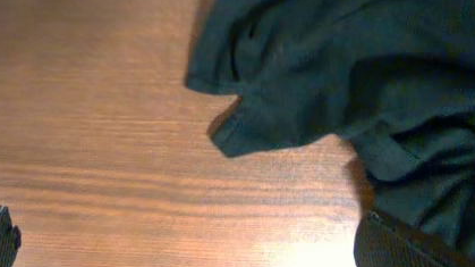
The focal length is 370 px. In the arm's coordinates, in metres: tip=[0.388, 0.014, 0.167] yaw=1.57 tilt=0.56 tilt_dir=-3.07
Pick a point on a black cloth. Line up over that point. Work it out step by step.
Black cloth: at (404, 66)
Spot straight below the gripper: (197, 171)
Gap right in the image ~ 0.142 m
Gap up in the image ~ 0.073 m
Image right, in the arm's axes = (cos(yaw), sin(yaw)) = (cos(1.57), sin(1.57)) = (0.001, 1.000)
Image up, in the arm's axes = (-sin(yaw), cos(yaw)) = (-1.000, 0.001)
Move = gap right * image right + gap up * image up = 0.142 * (0.001, 1.000) + 0.073 * (-1.000, 0.001) = (-0.073, 0.142) m
Target = tip + move = (0.388, 0.014) + (-0.073, 0.142) = (0.315, 0.156) m
Distance to move = sqrt((-0.073)**2 + 0.142**2) = 0.160 m
Already lined up (within 0.02 m)? 0.160 >= 0.02, so no
